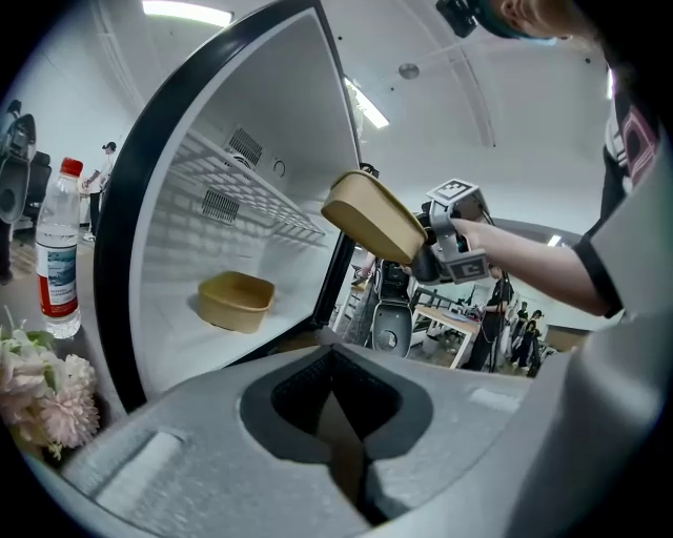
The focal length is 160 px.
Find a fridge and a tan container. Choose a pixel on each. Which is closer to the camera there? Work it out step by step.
Fridge: at (227, 167), depth ≈ 13.2 cm
Tan container: at (359, 206), depth ≈ 18.5 cm
Comparison: 13.2 < 18.5
Answer: fridge
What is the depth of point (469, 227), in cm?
19.0
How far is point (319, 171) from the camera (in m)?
0.424
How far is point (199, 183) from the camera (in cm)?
22.2
